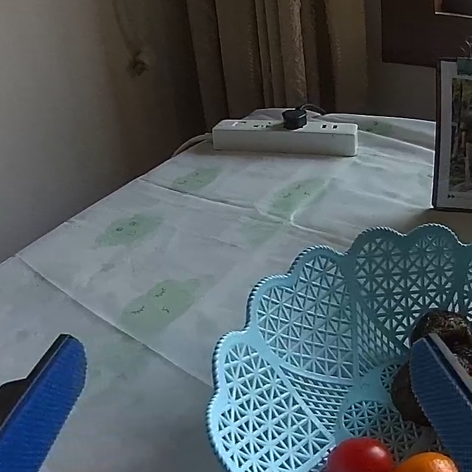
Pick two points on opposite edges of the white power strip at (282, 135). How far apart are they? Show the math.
Real size ~ 18.8 cm
Edges: (212, 132), (357, 139)
Size in the image = sqrt((357 - 212)**2 + (139 - 132)**2) = 145 px
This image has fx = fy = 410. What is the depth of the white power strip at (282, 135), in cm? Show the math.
Depth = focal length * real size / size in the image = 410 * 18.8 / 145 = 53.2 cm
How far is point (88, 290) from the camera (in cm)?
30.6
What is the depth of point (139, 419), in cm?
20.4
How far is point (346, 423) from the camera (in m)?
0.192
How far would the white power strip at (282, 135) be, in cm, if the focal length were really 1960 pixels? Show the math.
Depth = focal length * real size / size in the image = 1960 * 18.8 / 145 = 254.1 cm
